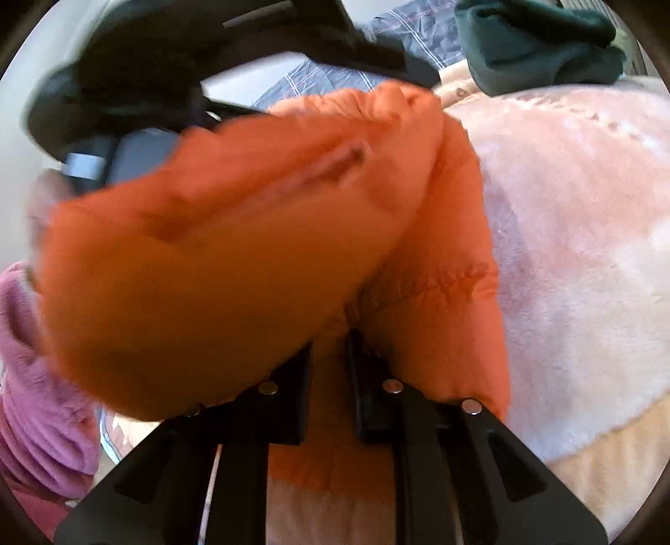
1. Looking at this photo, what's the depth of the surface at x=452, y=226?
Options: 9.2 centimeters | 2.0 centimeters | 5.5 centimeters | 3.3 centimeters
9.2 centimeters
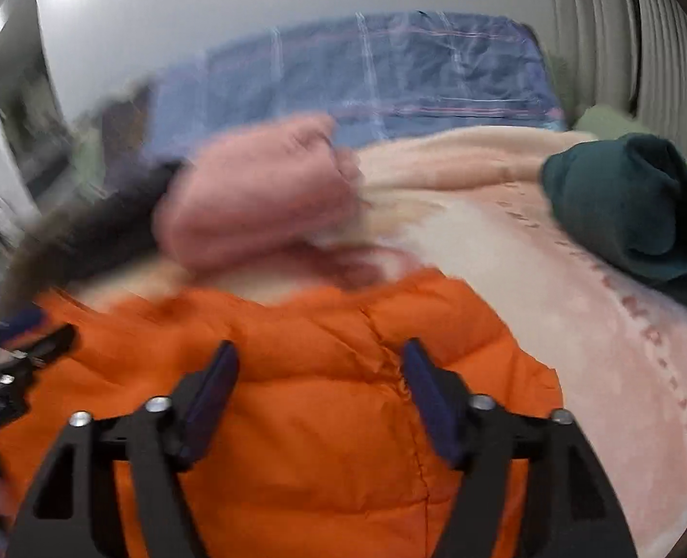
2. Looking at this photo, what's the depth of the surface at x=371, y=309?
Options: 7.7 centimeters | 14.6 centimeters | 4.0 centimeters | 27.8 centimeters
14.6 centimeters
